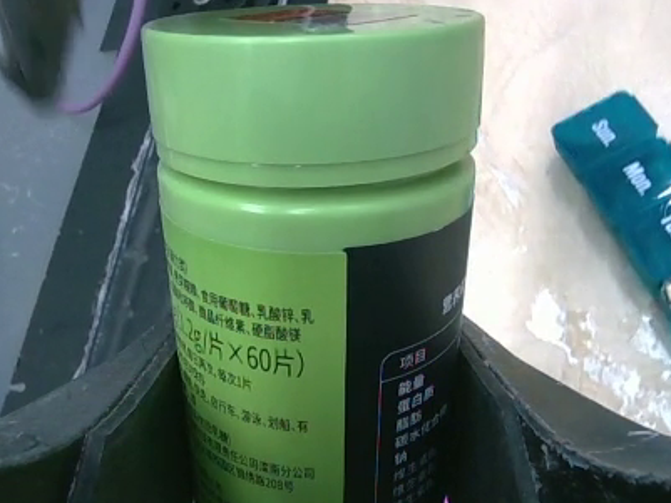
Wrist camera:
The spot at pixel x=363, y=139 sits 7.9cm from the camera.
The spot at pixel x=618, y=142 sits 28.8cm from the camera.
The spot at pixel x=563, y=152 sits 29.9cm from the camera.
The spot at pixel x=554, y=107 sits 33.1cm from the camera.
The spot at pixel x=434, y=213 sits 8.8cm from the camera.
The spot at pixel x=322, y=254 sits 8.4cm from the camera.
